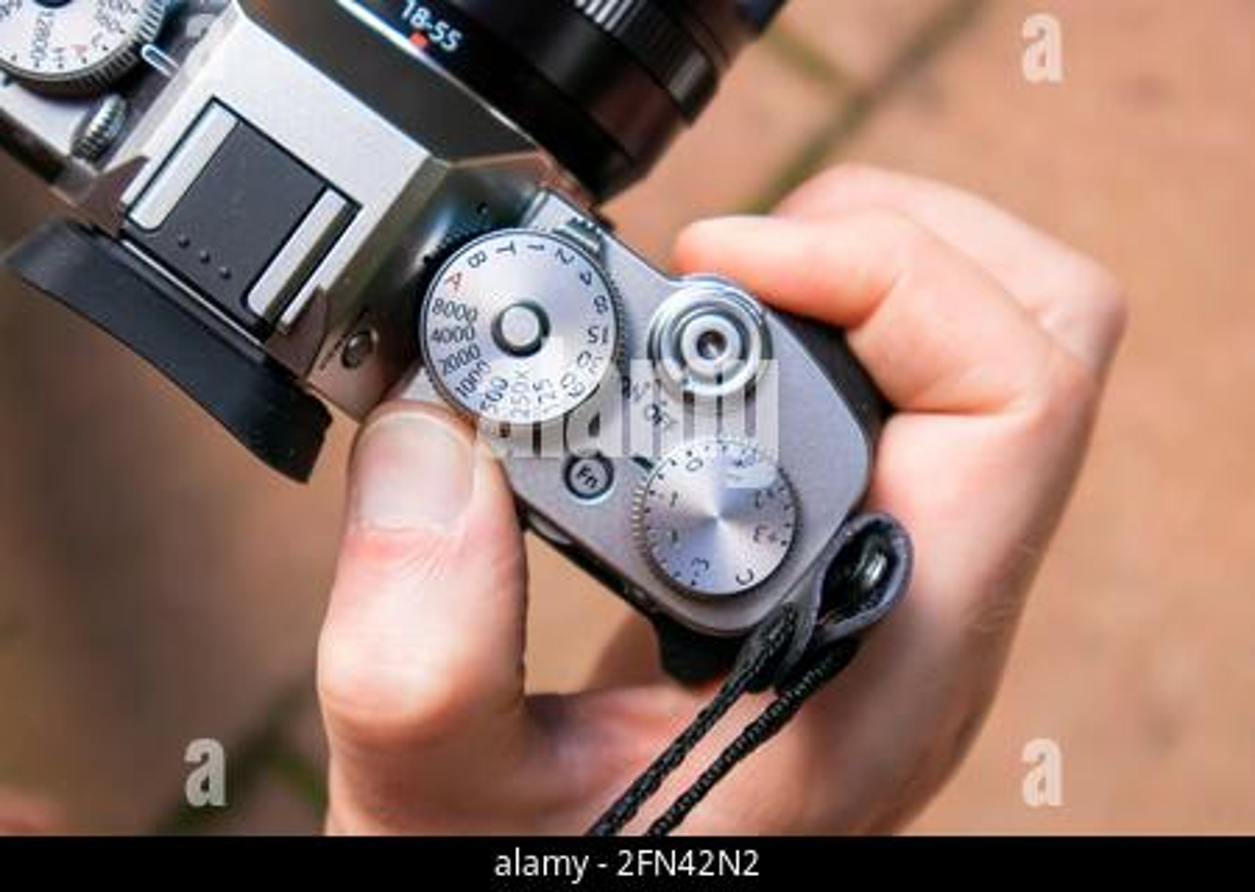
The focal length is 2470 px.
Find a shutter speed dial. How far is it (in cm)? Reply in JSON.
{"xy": [520, 327], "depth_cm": 24.1}
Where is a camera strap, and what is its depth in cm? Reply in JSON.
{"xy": [768, 662], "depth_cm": 23.7}
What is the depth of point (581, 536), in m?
0.247
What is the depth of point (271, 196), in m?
0.235
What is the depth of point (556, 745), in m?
0.264
